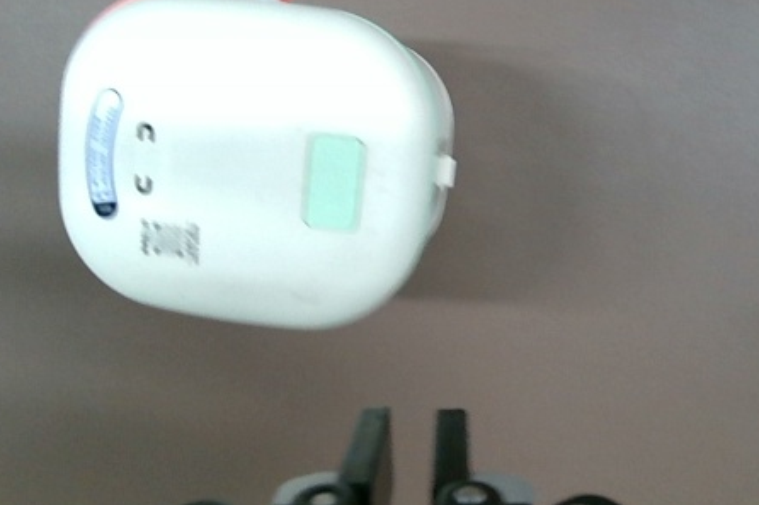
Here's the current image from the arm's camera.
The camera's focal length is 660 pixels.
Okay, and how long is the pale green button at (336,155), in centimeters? Estimated 4.5 centimeters.
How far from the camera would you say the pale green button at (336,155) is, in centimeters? 30.5 centimeters.
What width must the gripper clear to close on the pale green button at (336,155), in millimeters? About 25 millimeters, judging by the image.
